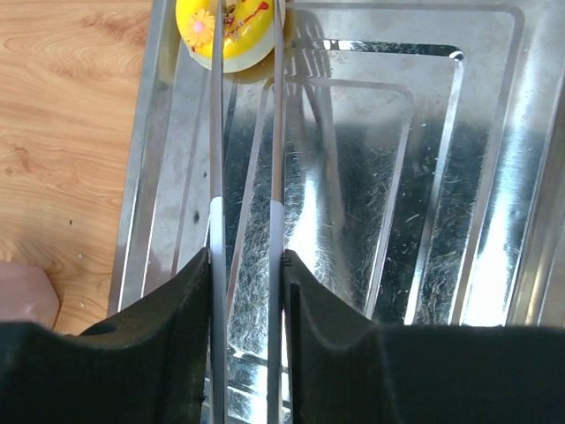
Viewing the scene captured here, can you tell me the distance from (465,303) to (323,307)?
5.71 inches

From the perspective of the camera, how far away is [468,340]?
0.034 meters

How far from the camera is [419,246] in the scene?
20.9 cm

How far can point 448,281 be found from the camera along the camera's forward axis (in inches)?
8.07

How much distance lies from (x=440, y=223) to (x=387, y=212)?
2.8 cm

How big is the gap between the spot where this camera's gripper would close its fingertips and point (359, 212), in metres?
0.091

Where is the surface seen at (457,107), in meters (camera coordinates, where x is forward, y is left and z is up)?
(0.202, -0.092, 0.055)

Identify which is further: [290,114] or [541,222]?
[290,114]

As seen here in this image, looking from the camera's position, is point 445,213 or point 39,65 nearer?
point 445,213

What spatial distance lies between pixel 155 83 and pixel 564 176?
0.239m

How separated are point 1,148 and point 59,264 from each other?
11.5cm

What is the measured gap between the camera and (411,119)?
8.23 inches

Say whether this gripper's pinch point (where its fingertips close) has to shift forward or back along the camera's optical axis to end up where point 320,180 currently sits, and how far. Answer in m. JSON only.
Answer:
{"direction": "forward", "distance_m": 0.076}

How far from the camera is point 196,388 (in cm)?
9.4

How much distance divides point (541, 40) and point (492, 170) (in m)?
0.067

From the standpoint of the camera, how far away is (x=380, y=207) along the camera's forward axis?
215mm

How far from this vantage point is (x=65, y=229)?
0.943ft

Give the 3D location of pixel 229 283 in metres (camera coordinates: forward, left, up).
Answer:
(0.244, 0.035, -0.046)

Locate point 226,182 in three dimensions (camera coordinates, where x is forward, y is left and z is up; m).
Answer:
(0.243, 0.036, 0.019)

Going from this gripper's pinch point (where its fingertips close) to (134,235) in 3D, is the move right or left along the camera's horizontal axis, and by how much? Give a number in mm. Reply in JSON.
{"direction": "left", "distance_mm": 90}

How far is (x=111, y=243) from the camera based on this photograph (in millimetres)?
275

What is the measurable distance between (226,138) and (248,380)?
155 millimetres

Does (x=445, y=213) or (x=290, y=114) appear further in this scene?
(x=290, y=114)

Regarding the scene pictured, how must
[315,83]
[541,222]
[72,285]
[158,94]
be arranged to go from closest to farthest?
[541,222]
[315,83]
[158,94]
[72,285]

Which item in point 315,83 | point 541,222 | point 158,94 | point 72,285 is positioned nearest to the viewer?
point 541,222

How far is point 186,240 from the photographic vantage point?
0.829 ft

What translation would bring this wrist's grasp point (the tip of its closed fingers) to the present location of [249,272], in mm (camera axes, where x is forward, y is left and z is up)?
(91, 9, -20)
